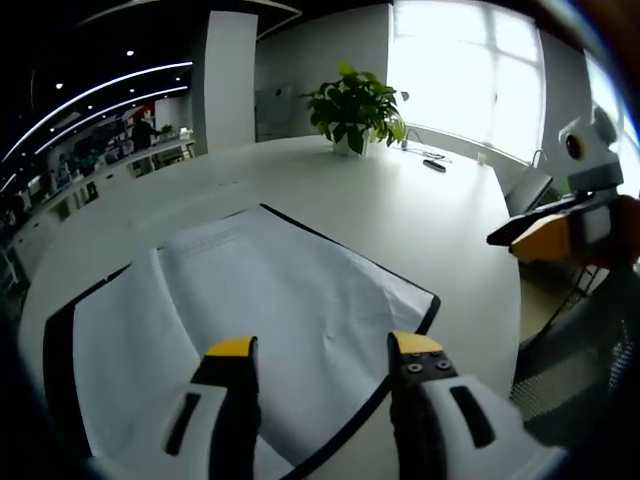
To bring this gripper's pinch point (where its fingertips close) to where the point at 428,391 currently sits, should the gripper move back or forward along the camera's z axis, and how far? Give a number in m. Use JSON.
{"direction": "back", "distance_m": 0.067}

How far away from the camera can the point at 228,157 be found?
73.9 cm

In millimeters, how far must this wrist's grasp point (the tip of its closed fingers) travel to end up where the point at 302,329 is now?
46

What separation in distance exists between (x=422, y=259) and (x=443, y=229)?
11.1 cm

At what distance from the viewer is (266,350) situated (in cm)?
13.7

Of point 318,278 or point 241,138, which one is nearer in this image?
point 318,278

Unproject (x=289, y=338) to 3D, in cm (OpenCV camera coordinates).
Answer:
(-2.5, 7.6, 14.8)

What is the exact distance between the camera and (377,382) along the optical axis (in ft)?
0.388

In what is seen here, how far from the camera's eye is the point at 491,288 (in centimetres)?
20.2

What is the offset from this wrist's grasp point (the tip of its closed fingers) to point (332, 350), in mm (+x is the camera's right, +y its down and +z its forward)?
(4, 23, 25)

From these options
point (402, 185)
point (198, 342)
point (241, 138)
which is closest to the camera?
point (198, 342)

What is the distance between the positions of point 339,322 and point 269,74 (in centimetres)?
393.9

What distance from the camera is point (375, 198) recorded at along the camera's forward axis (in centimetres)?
40.7

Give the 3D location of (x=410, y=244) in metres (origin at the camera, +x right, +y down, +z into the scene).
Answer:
(0.124, 0.007, 0.278)

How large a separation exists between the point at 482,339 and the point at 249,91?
315.7cm

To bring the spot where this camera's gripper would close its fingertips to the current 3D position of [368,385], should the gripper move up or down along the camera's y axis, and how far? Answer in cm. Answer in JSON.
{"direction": "down", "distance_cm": 4.1}

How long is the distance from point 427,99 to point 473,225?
6.892 feet

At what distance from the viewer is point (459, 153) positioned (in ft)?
5.494

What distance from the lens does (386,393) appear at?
0.387 ft

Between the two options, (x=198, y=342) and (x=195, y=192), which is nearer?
(x=198, y=342)

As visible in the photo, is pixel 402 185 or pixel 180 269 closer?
pixel 180 269

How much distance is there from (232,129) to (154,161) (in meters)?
2.006

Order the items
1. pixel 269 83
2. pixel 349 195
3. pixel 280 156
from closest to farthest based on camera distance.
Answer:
pixel 349 195
pixel 280 156
pixel 269 83

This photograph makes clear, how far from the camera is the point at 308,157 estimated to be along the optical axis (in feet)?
2.284

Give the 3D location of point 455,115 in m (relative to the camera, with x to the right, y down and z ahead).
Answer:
(1.349, -1.256, 1.543)

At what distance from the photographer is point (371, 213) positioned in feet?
1.147

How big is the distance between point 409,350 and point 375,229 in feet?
0.785
